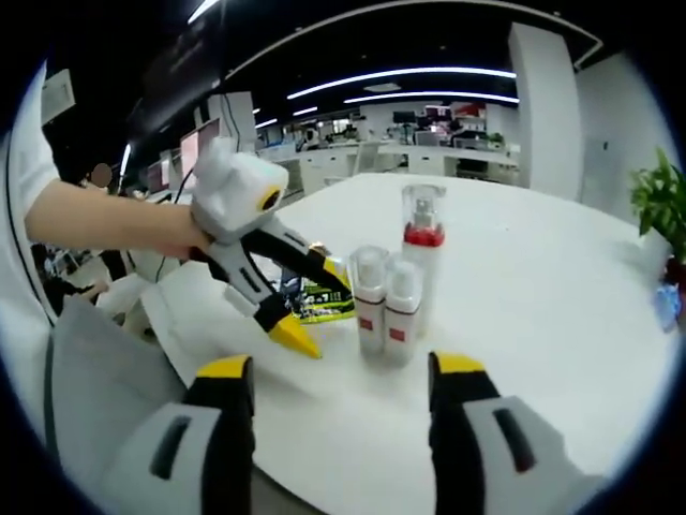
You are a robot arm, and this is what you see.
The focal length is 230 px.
> Determine whether the short bottle at (403, 284) is wider than 1 centimeter. Answer yes or no.
yes
> How much distance separates the camera from the tall bottle at (422, 199) in cm? No need to be exact.
18
